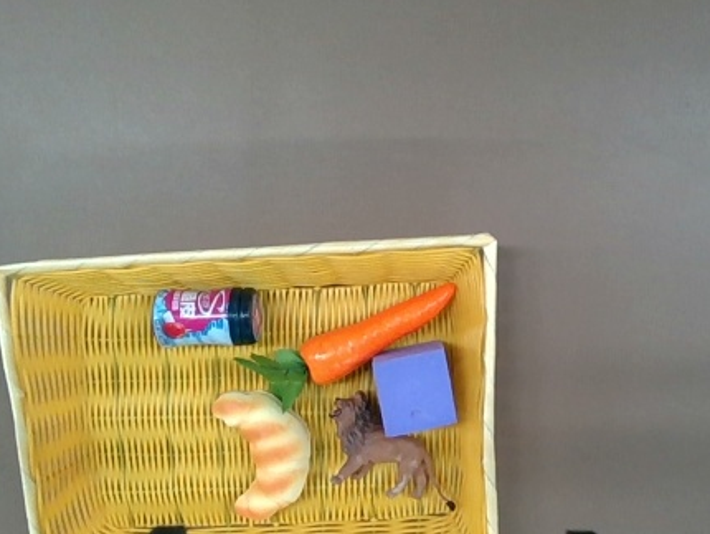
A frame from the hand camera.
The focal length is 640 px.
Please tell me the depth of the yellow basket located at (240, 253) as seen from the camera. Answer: 50.2 centimeters.
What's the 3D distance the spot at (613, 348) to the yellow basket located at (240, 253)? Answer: 33.0 centimeters.
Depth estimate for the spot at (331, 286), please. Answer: 56.2 centimeters.
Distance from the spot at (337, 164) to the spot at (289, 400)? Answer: 20.6 centimeters.
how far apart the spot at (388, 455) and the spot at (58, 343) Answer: 29.5 centimeters.
